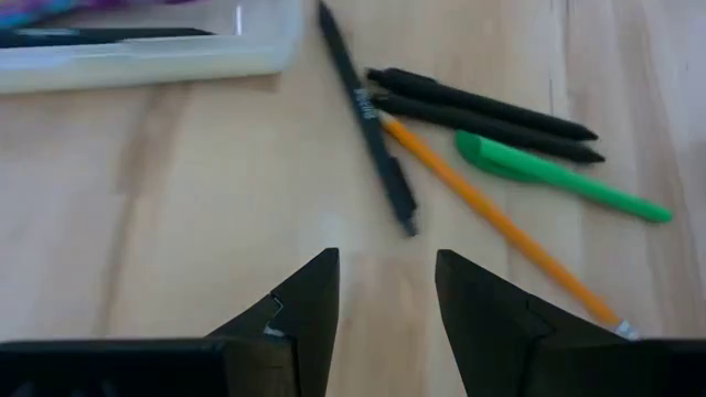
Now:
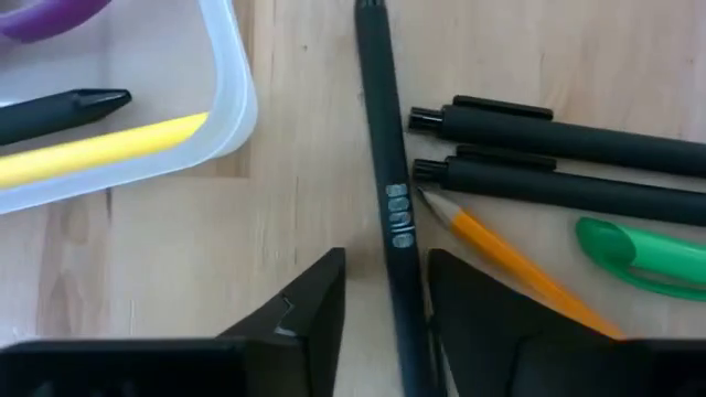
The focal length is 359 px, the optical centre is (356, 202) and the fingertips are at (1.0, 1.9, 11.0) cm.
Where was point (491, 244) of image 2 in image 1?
[410, 139]
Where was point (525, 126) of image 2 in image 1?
[425, 84]
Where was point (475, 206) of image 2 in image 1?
[403, 121]
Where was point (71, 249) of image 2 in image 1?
[155, 119]
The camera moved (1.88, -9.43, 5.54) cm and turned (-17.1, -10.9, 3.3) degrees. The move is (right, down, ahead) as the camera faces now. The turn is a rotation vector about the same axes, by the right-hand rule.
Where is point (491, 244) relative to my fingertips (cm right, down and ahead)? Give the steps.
In image 1: (410, 139)
Lens distortion: small
Without the rotation = (410, 139) rotated by (17.1, 10.9, -3.3) degrees = (486, 6)
Shift in y = 6 - 244 = -238 px
Pixels from centre = 6 - 202 = -196 px
Depth = (focal length * move down - pixels from centre * move ahead) / shift = (359 * (-9.43) - (-196) * 5.54) / (-238) = (-3385.37 - (-1085.84)) / (-238) = -2299.53 / (-238) = 9.7 cm
Right of the camera = (x - centre x) * depth / focal length = (491 - 356) * 9.7 / 359 = 3.6 cm
Down from the camera = (y - centre y) * depth / focal length = (244 - 202) * 9.7 / 359 = 1.1 cm
From the fingertips = (right, down, depth) - fingertips = (3.6, 1.1, 9.7) - (1.0, 1.9, 11.0) = (2.6, -0.8, -1.3) cm
Between the fingers? maybe
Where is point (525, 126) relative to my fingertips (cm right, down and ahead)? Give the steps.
In image 1: (425, 84)
Lens distortion: small
Without the rotation = (425, 84) rotated by (17.1, 10.9, -3.3) degrees = (507, -73)
Shift in y = -73 - 126 = -199 px
Pixels from centre = -73 - 202 = -275 px
Depth = (focal length * move down - pixels from centre * move ahead) / shift = (359 * (-9.43) - (-275) * 5.54) / (-199) = (-3385.37 - (-1523.5)) / (-199) = -1861.87 / (-199) = 9.4 cm
Right of the camera = (x - centre x) * depth / focal length = (525 - 356) * 9.4 / 359 = 4.4 cm
Down from the camera = (y - centre y) * depth / focal length = (126 - 202) * 9.4 / 359 = -2.0 cm
From the fingertips = (right, down, depth) - fingertips = (4.4, -2.0, 9.4) - (1.0, 1.9, 11.0) = (3.4, -3.9, -1.6) cm
Between the fingers? no
